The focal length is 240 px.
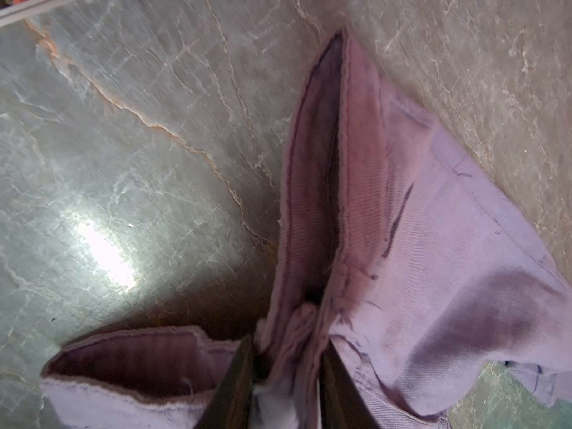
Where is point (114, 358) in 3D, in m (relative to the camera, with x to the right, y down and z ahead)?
(-0.107, 0.084, 0.151)

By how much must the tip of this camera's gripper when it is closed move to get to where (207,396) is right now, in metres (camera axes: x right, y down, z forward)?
(-0.041, 0.039, 0.033)

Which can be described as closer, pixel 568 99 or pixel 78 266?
pixel 78 266

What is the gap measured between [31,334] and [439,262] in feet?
1.00

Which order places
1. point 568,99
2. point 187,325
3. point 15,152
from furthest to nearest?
point 568,99 → point 187,325 → point 15,152

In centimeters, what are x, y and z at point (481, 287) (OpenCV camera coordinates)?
(20.3, 7.1, 25.0)

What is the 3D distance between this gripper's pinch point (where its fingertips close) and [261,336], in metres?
0.01

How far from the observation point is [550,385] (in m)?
0.30

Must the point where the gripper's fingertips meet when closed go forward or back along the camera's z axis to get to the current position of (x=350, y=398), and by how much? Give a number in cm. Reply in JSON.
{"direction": "back", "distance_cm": 2.9}

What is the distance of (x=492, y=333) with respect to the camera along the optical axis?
0.24m

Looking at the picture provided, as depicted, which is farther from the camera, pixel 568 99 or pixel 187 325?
pixel 568 99

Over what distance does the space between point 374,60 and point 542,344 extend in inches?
12.26

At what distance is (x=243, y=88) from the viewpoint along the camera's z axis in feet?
0.52

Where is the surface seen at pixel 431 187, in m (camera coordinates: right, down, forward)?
(0.127, -0.022, 0.210)

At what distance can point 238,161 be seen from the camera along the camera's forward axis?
0.539 feet

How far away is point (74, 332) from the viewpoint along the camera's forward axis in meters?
0.15

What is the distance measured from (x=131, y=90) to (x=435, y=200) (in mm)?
241

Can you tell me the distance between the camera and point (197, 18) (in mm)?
143

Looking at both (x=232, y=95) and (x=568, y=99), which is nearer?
(x=232, y=95)

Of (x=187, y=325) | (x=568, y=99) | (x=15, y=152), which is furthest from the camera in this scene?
(x=568, y=99)

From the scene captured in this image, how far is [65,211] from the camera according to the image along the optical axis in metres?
0.14

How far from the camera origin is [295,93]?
169 mm

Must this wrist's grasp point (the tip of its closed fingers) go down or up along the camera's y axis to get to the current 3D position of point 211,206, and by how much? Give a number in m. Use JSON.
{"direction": "up", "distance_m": 0.055}

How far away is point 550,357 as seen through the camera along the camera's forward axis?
25.6cm

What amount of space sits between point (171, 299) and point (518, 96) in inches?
14.24

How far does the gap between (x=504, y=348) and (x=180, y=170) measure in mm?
331

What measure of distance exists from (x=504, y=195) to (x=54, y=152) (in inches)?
14.70
